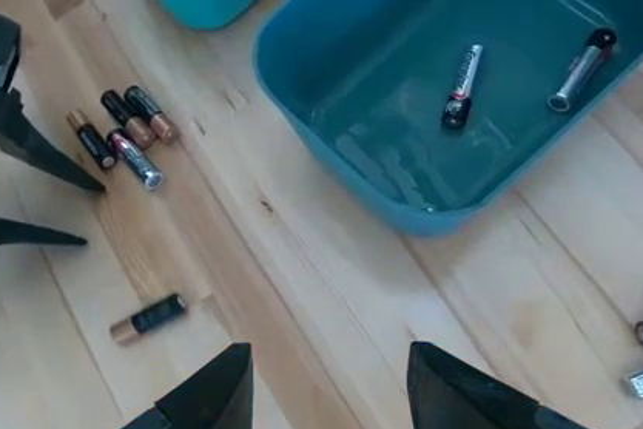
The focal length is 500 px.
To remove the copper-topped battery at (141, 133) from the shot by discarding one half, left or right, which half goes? left
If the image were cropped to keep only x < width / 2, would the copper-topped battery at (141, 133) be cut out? no
